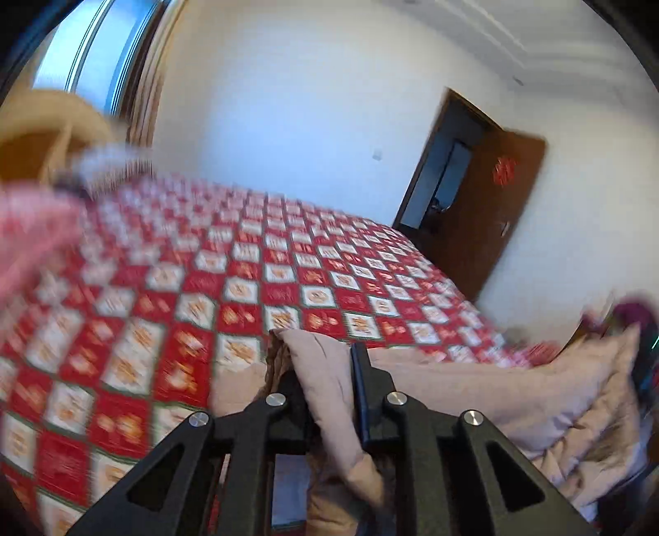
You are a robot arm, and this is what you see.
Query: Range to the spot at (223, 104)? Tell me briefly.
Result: Close to 154 centimeters.
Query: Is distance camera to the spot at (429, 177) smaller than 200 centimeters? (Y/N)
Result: N
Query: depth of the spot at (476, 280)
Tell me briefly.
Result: It's about 236 centimeters away.
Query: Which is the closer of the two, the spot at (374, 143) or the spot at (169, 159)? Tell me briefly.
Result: The spot at (169, 159), it seems.
